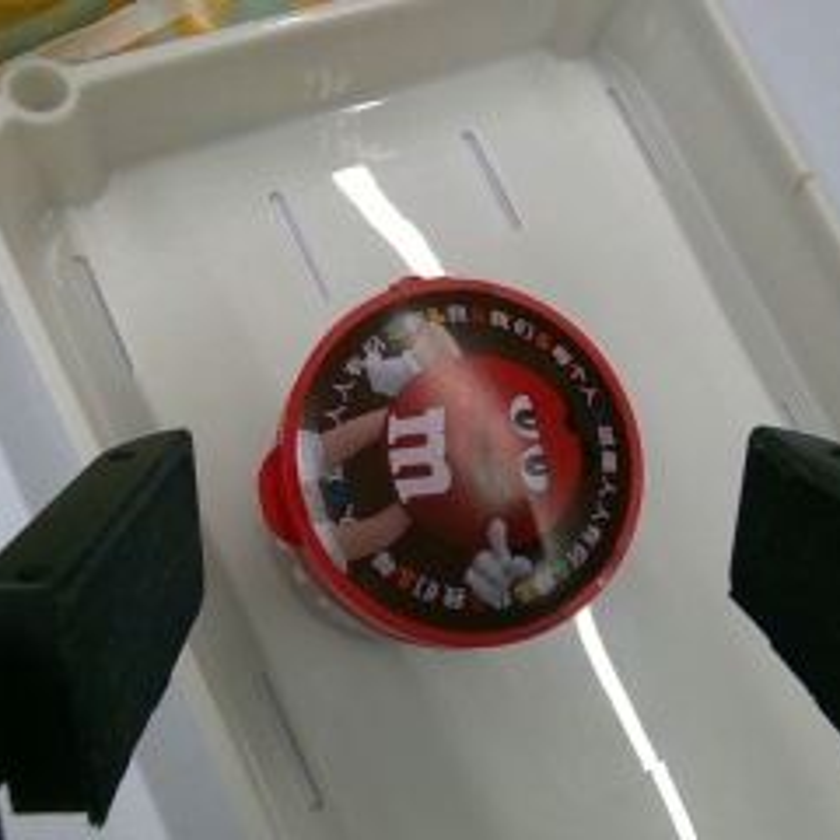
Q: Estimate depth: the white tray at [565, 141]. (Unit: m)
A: 0.241m
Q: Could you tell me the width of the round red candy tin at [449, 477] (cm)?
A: 6.3cm
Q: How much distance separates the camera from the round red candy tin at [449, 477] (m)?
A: 0.126m
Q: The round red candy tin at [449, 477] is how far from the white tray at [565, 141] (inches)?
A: 6.2in
